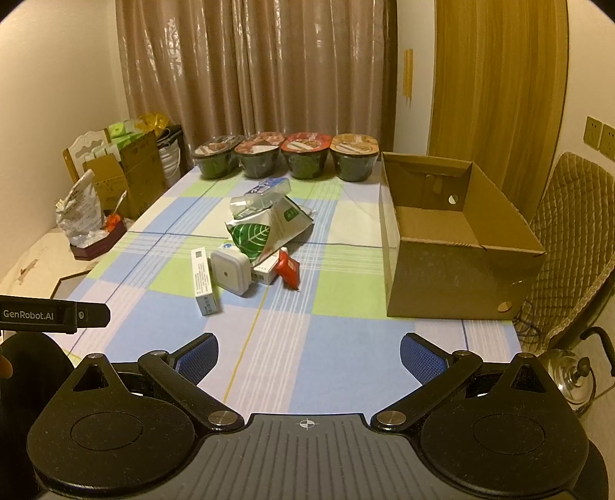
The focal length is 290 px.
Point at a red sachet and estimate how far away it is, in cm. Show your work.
Location: (288, 269)
Edges: (278, 255), (299, 284)
Size in pixels = √((299 - 278)² + (284 - 255)²) = 36 px
Real size ≈ 5.5 cm
Distance from the camera = focal length × real size / size in pixels = 290 × 5.5 / 36 = 44.3 cm
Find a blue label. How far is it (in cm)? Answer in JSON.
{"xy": [267, 192], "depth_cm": 50.3}
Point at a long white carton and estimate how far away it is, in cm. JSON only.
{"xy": [204, 283], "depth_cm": 40.0}
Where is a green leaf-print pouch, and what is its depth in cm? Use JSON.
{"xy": [261, 235], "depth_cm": 45.3}
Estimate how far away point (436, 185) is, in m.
0.567
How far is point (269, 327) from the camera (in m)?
0.383
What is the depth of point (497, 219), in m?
0.418
